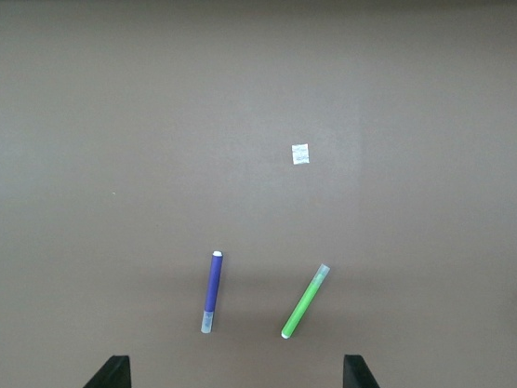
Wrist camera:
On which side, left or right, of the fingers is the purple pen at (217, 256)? left
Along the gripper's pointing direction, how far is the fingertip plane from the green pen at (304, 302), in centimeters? 38.9 cm
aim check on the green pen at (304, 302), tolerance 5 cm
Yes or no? no
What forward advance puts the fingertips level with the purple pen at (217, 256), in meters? 0.402 m
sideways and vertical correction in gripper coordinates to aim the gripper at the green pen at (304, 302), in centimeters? right by 7.8 cm, down by 8.9 cm
